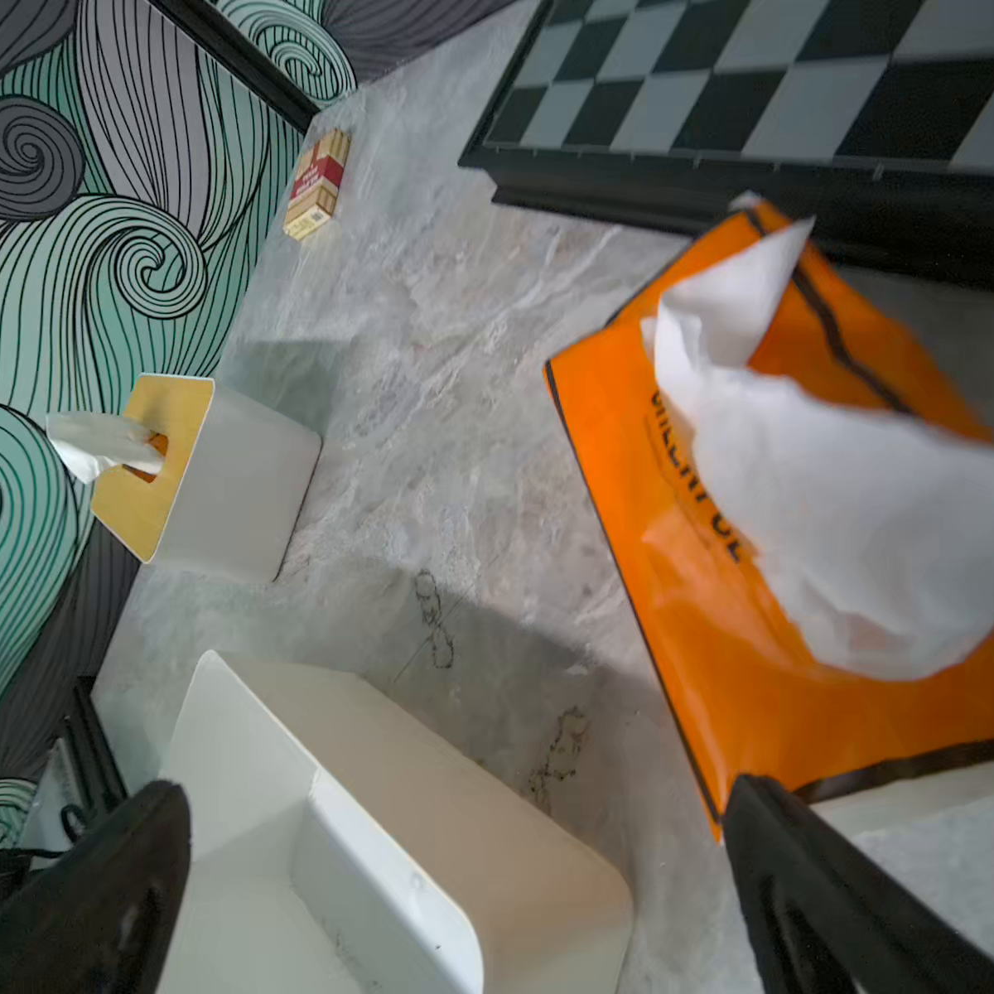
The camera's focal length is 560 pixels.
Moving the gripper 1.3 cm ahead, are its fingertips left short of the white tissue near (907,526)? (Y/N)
Y

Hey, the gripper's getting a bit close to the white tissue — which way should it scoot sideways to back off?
left

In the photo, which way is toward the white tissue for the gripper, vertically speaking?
up

